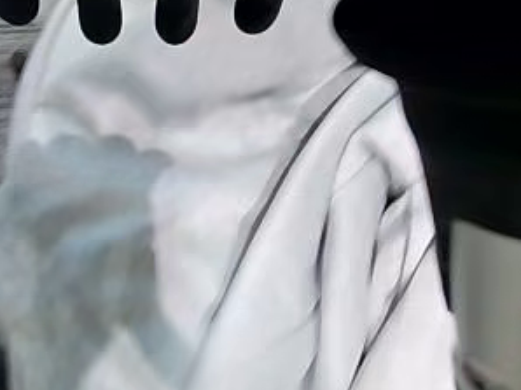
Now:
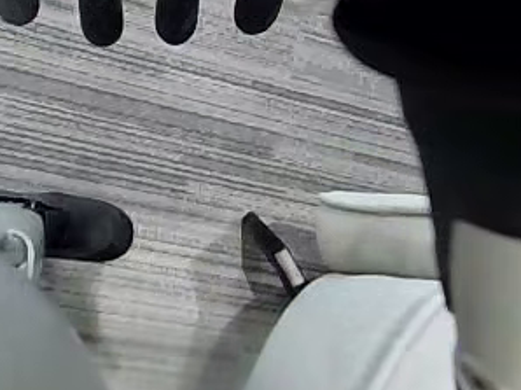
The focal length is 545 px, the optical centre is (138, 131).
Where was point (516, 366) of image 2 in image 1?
on the gripper
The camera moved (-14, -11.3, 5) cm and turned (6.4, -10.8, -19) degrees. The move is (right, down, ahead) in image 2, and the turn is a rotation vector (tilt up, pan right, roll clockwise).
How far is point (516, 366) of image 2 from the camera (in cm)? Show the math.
In image 1: it moves with the camera, so can't triangulate
Depth by eye ~ 6.7 cm
